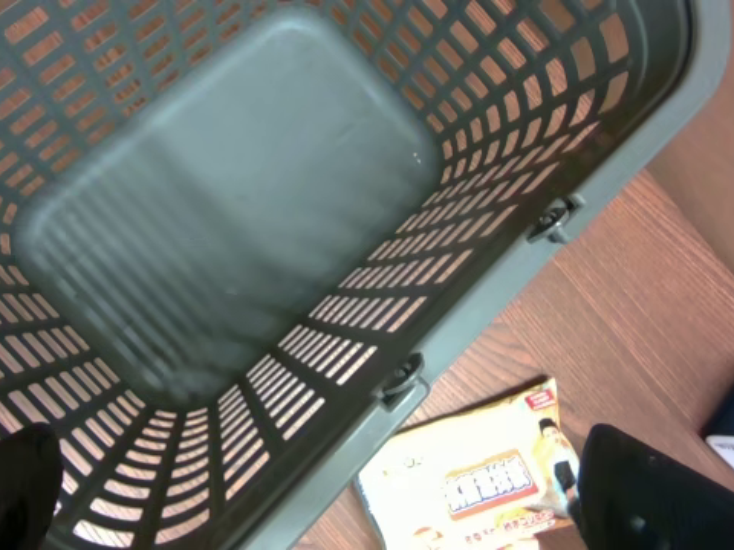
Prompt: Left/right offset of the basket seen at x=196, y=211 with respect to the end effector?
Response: 104mm to the left

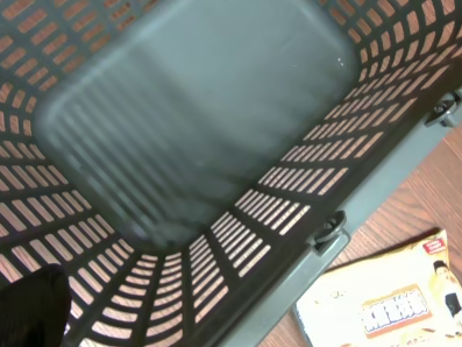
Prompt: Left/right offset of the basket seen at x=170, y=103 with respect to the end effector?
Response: 108mm to the left

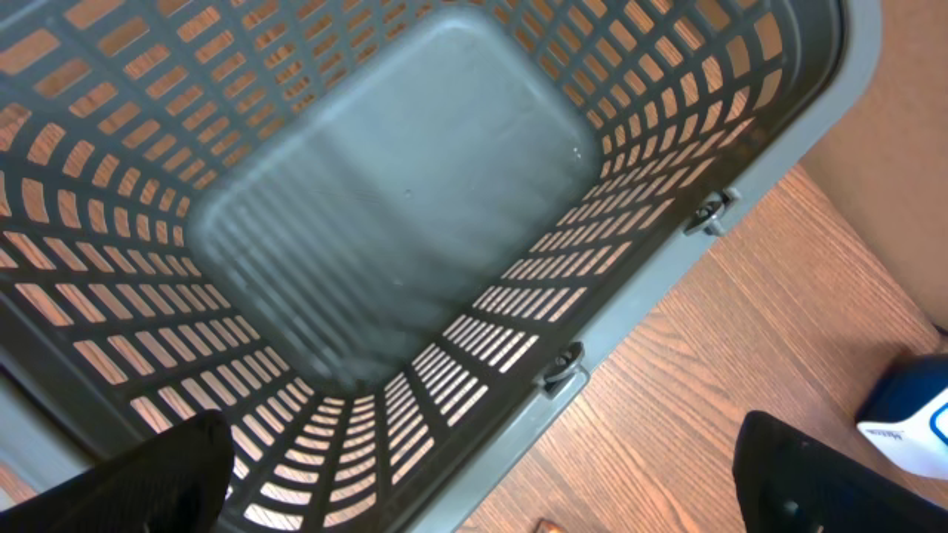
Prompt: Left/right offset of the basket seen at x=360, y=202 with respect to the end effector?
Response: 107mm to the left

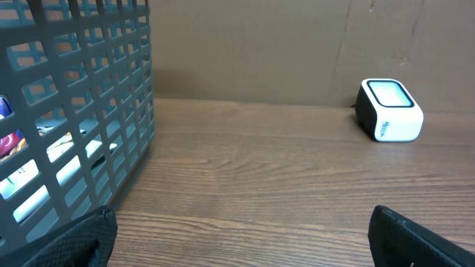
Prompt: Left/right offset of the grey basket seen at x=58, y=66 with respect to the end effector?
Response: 121mm to the left

